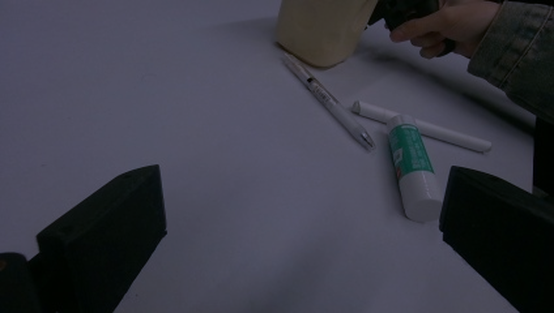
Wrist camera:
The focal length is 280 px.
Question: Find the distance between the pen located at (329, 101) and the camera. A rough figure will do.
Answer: 262 millimetres

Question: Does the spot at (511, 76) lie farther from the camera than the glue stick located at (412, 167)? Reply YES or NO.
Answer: YES

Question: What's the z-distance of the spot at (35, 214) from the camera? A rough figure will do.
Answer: 137 millimetres

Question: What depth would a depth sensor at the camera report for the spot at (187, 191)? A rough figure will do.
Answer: 169 millimetres

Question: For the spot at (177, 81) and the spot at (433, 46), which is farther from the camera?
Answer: the spot at (433, 46)

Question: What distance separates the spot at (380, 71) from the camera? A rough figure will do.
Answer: 364 millimetres

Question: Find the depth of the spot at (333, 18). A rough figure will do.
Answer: 278 millimetres

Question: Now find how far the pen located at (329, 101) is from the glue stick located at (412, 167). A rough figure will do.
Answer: 97 millimetres

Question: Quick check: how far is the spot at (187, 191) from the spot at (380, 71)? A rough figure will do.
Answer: 300 millimetres

